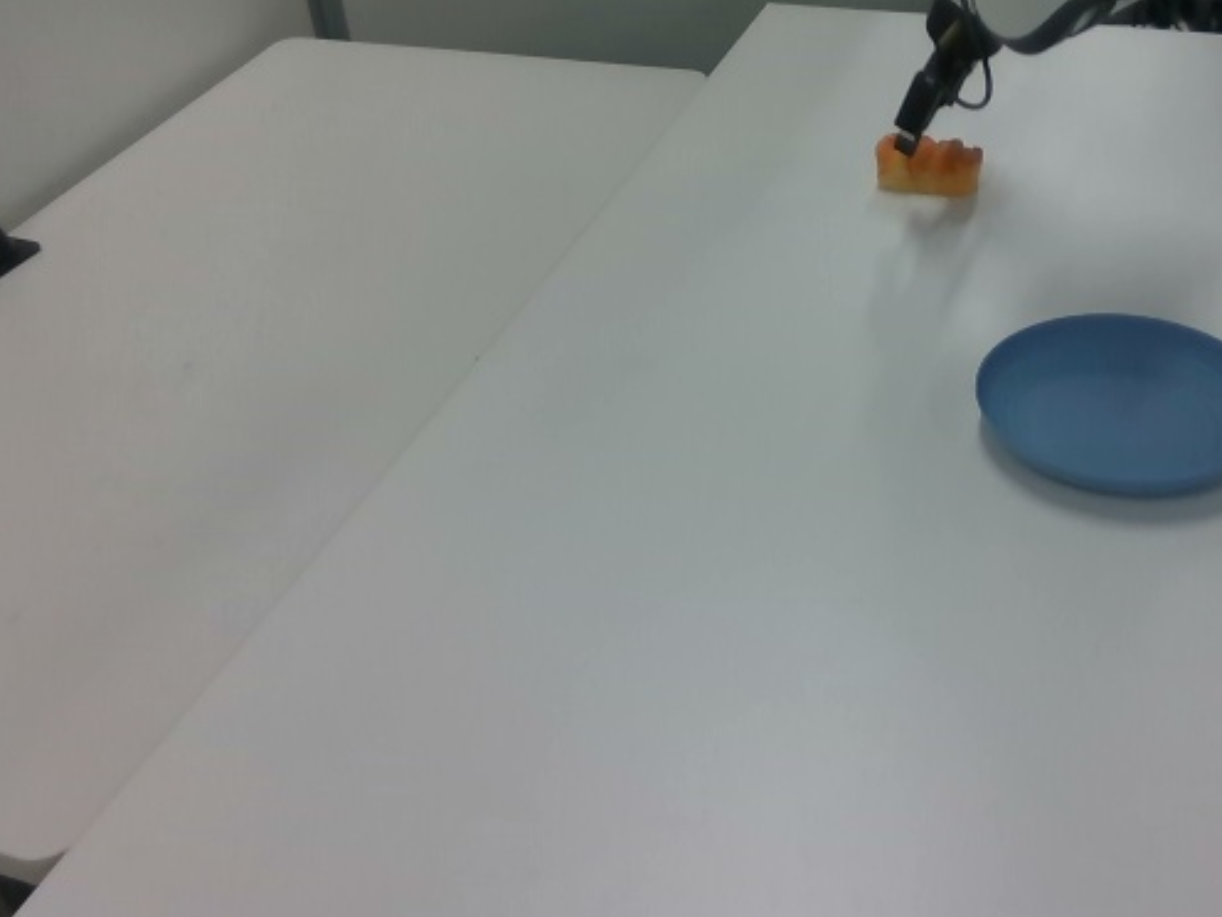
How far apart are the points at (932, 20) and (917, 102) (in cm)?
7.3
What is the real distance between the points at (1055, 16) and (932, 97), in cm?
22.4
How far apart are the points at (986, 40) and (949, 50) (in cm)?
3.4
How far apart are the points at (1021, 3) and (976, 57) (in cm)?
20.6
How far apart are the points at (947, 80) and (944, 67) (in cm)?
1.2
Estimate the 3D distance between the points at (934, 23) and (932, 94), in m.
0.06
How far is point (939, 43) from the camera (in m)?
1.36
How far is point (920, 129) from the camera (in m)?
1.39
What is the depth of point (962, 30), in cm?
134.1
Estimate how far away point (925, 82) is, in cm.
136.1
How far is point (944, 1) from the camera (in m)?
1.34
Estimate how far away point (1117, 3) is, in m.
1.20
